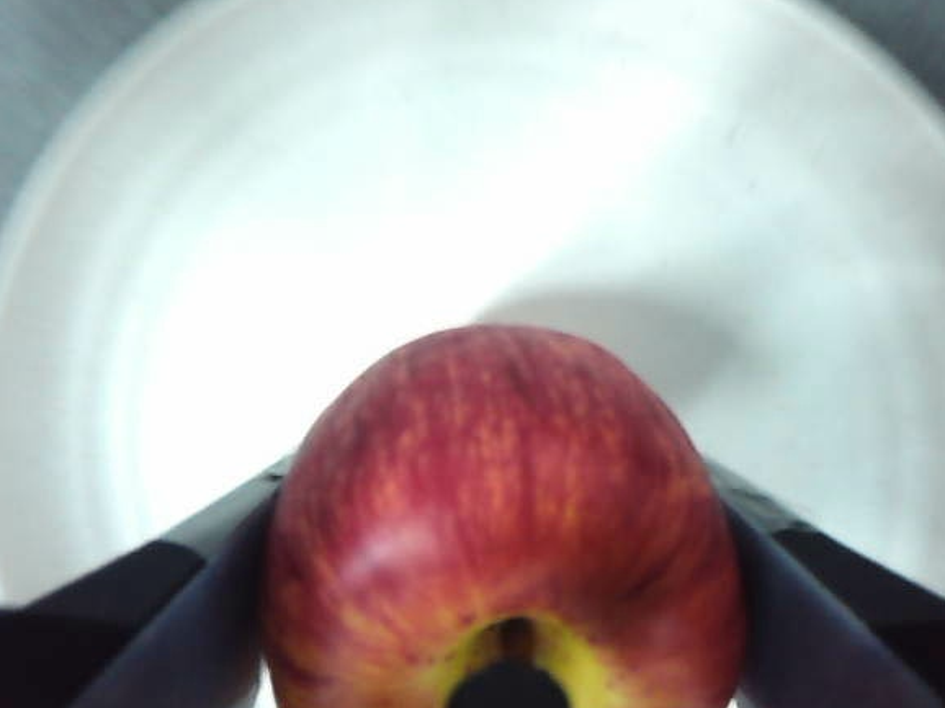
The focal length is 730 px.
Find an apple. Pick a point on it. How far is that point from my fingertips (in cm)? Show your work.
Where the fingertips would meet: at (496, 472), depth ≈ 13.4 cm
Apple: at (496, 499), depth ≈ 8.4 cm
Forward = object depth - fingertip depth = 8.4 - 13.4 = -5.0 cm
Right of the fingertips ≈ 0.0 cm
Down from the fingertips ≈ -0.6 cm
Straight-line distance = sqrt(forward^2 + right^2 + down^2) = sqrt((-5.0)^2 + 0.0^2 + (-0.6)^2) = 5.0 cm
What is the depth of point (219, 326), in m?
0.162
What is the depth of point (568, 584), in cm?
8.5
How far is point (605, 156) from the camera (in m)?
0.146
